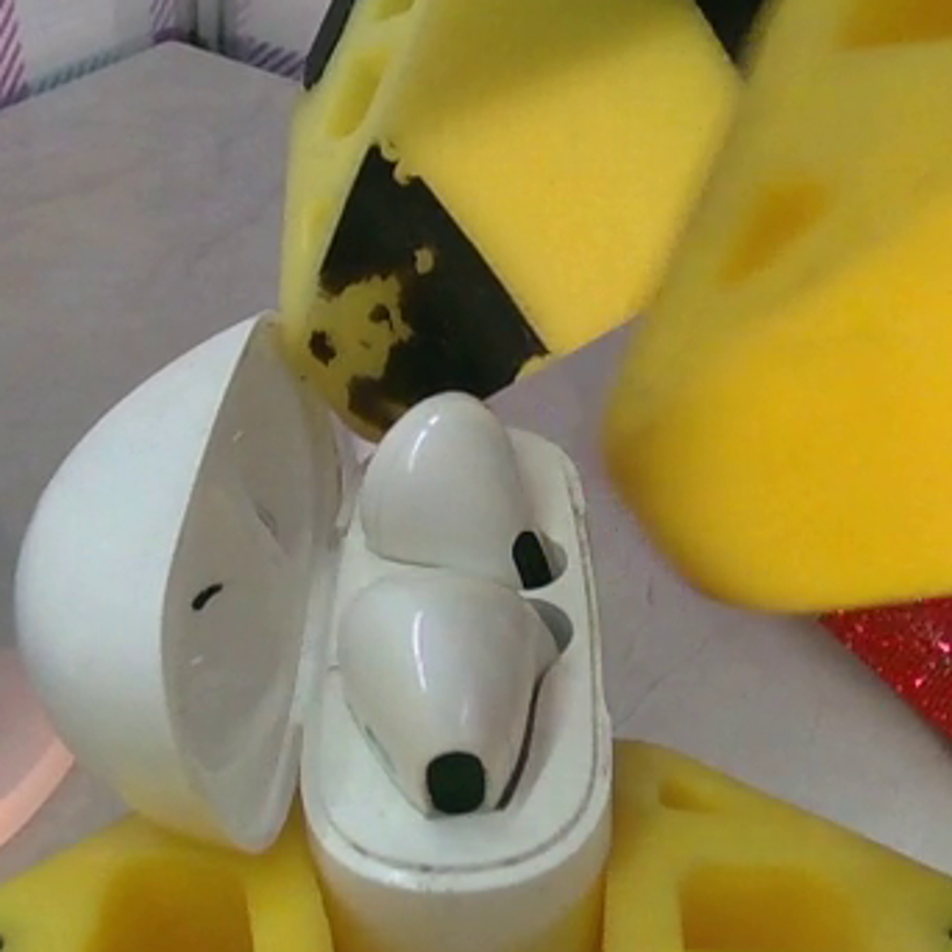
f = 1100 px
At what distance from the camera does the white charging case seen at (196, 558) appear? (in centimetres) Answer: 6 cm, roughly.
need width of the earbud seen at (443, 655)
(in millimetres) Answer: roughly 12 mm
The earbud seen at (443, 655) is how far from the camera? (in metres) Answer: The depth is 0.06 m.
